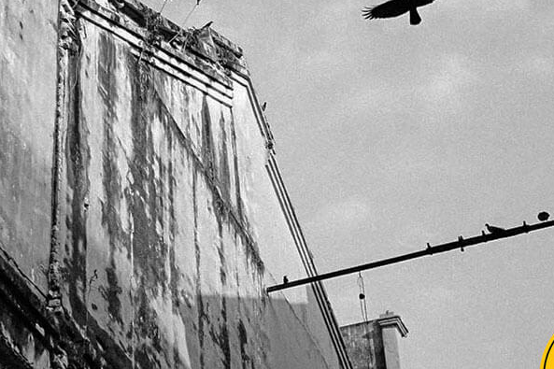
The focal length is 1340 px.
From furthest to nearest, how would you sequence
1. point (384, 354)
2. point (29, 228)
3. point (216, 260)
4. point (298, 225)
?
point (384, 354), point (298, 225), point (216, 260), point (29, 228)

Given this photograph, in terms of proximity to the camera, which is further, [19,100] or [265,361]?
[265,361]

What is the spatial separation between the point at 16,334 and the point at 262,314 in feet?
18.0

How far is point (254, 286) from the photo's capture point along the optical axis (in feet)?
42.0

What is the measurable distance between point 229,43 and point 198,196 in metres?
2.70

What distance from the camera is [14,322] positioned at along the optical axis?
7.52 metres

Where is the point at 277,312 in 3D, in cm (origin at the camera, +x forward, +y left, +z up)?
(1337, 0, -127)

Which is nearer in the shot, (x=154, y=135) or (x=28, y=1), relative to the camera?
(x=28, y=1)

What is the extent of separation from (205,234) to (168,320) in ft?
5.16

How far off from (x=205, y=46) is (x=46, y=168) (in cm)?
472

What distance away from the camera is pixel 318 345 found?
48.8 feet

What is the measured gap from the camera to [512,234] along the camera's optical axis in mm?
10471

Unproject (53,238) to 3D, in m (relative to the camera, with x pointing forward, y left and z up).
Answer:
(8.54, 1.44, -0.35)

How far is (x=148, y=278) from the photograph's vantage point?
10.1m

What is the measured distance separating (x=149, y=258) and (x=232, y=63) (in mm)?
4074

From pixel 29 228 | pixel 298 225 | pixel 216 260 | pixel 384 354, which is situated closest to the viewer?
pixel 29 228

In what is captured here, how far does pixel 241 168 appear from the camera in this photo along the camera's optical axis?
13.6 meters

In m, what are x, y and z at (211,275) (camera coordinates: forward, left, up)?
(11.56, 0.57, -0.78)

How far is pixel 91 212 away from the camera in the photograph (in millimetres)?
9298

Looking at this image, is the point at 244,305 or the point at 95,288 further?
the point at 244,305

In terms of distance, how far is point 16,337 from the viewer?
750 cm

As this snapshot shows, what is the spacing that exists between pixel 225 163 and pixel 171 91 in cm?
131

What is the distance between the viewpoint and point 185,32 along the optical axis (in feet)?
40.9
